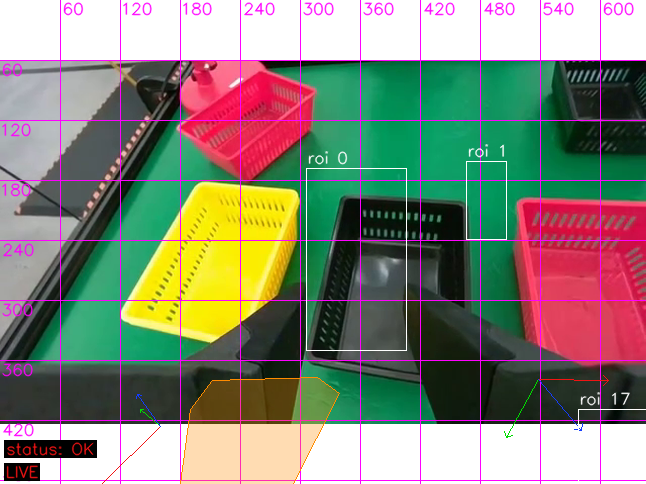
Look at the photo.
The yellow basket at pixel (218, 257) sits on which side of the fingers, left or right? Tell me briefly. left
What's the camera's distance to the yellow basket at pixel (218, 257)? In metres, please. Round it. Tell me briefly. Roughly 0.35 m from the viewpoint.
